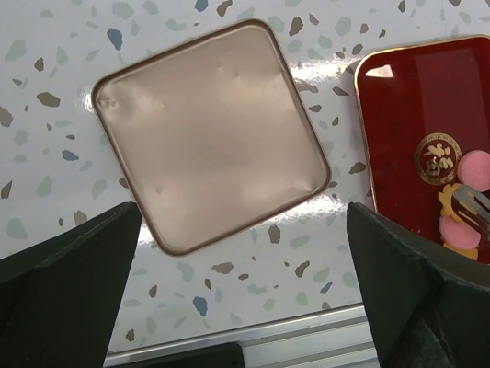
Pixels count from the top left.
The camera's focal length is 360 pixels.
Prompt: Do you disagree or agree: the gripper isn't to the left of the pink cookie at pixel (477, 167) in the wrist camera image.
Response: disagree

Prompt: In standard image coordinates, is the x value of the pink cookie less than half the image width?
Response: no

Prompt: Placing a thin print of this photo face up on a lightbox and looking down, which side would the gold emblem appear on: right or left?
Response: right

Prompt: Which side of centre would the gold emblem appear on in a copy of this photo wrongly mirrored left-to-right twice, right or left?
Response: right

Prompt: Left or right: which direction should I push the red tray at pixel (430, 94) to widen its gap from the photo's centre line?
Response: right

